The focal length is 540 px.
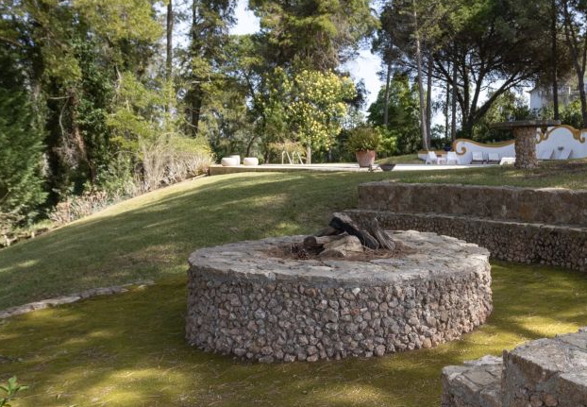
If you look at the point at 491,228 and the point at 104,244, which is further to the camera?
the point at 104,244

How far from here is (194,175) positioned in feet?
63.0

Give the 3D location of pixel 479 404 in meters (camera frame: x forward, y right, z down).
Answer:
(2.30, 0.83, 0.89)

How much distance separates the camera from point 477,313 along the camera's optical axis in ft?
16.3

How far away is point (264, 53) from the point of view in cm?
2696

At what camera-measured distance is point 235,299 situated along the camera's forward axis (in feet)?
16.3

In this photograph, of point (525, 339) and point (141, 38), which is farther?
point (141, 38)

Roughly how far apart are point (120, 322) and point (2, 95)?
11.3 m

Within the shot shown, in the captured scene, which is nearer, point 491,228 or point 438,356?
point 438,356

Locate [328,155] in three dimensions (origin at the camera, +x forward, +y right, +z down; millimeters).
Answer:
(26077, 1859, -2310)

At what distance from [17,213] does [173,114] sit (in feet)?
22.6

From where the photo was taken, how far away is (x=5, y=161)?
1494 cm

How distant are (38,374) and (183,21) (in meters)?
22.3

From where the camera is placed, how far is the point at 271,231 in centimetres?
956

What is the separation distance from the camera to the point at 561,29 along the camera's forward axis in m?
26.3

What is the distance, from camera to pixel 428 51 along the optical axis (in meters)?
28.9

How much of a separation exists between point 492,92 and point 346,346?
3072 centimetres

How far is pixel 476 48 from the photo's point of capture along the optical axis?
29417 mm

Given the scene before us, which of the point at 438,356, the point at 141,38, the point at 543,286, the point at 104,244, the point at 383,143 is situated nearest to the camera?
the point at 438,356

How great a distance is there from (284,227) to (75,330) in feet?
14.0

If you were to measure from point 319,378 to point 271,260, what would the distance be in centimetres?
138

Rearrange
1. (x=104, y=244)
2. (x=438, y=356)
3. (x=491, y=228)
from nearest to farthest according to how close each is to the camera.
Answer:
(x=438, y=356) → (x=491, y=228) → (x=104, y=244)

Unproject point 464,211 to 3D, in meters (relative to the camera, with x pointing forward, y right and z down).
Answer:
(8.67, 2.87, 0.14)
